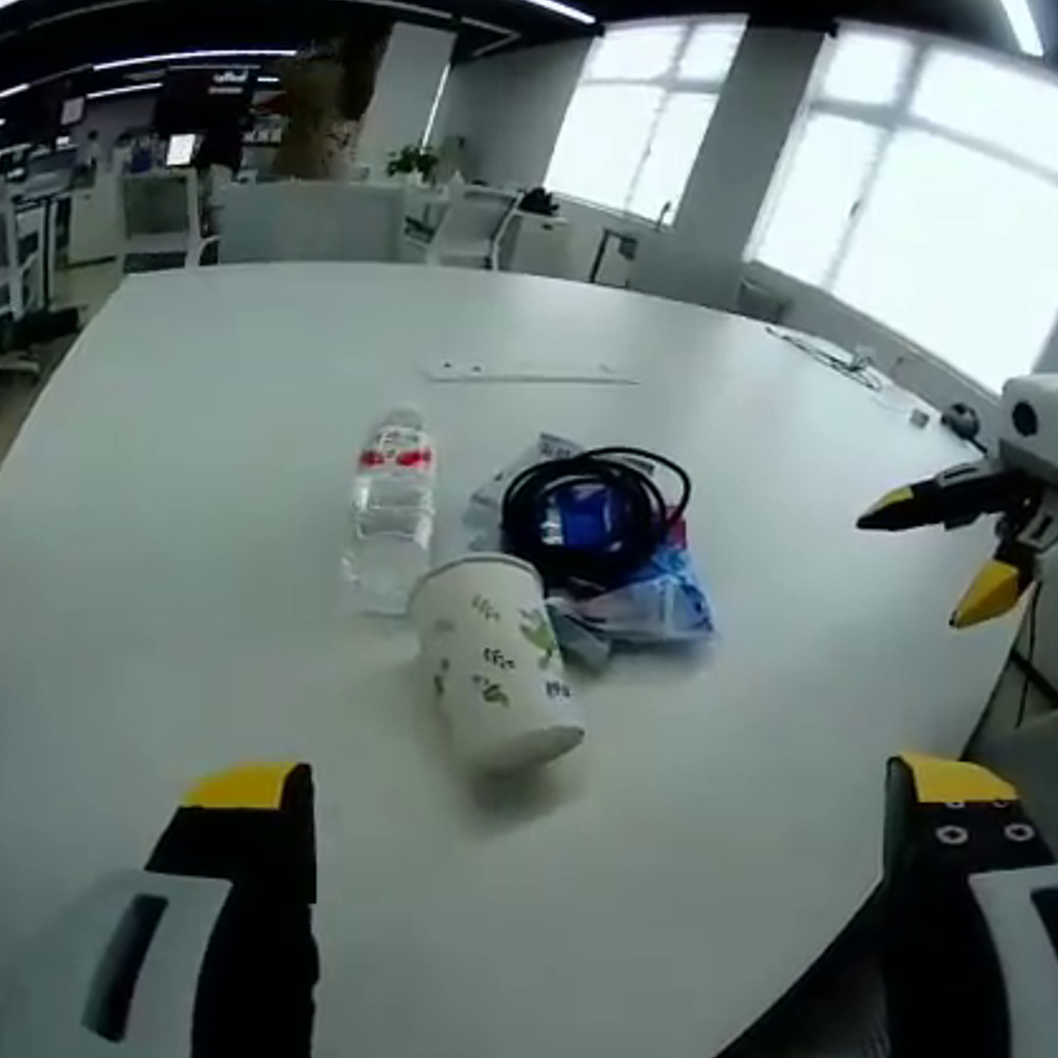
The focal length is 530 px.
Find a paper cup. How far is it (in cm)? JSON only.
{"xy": [492, 659], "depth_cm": 20.3}
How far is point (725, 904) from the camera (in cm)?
19.4
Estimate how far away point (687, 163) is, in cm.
297.3
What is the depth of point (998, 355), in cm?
184.6
